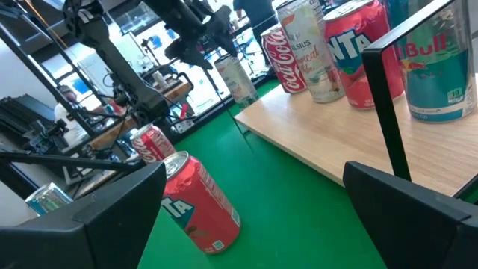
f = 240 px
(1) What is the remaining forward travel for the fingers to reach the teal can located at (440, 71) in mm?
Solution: Roughly 111 mm.
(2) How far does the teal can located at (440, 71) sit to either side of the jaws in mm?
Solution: 159 mm to the right to line up with the teal can located at (440, 71).
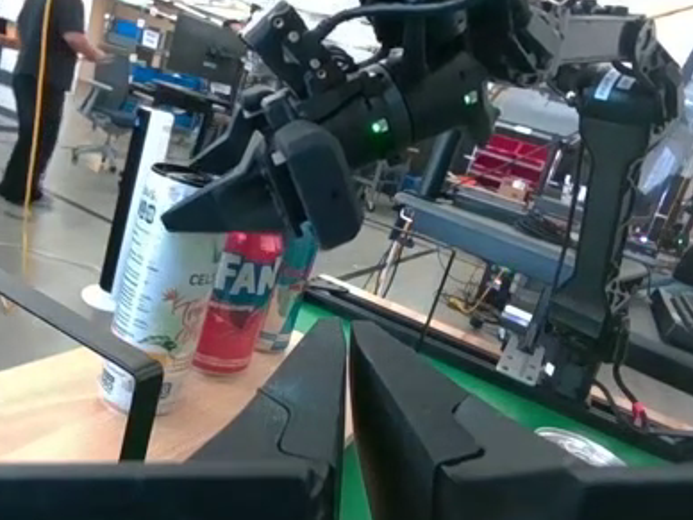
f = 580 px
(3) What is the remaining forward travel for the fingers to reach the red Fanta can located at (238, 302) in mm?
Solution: Roughly 282 mm.
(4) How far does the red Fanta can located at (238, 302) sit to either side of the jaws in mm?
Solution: 52 mm to the left to line up with the red Fanta can located at (238, 302).
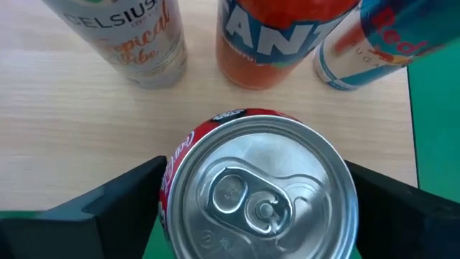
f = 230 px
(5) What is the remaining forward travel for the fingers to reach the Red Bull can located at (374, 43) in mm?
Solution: Roughly 50 mm.
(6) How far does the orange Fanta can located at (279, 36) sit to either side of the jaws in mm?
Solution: 13 mm to the right to line up with the orange Fanta can located at (279, 36).
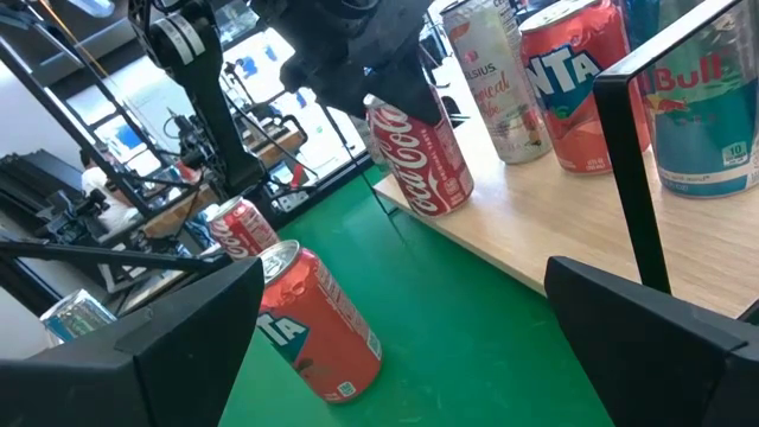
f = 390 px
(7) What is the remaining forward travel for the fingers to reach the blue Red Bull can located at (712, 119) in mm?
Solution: Roughly 109 mm.
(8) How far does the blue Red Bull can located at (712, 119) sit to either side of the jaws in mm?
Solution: 166 mm to the right to line up with the blue Red Bull can located at (712, 119).
